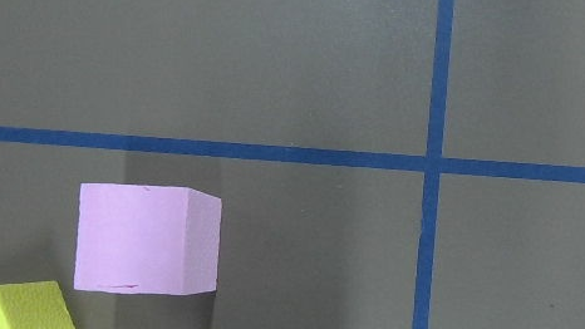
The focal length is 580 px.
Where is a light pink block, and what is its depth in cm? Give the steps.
Location: (146, 239)
Edge pixels: (76, 235), (219, 244)
Size in pixels = √((219 − 76)² + (244 − 235)²) = 143 px
Physical size ≈ 8.3 cm
Distance = focal length × physical size ÷ size in pixels = 580 × 8.3 ÷ 143 = 33.7 cm
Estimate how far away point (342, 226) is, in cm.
37.7
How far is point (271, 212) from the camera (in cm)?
38.0
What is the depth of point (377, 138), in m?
0.38
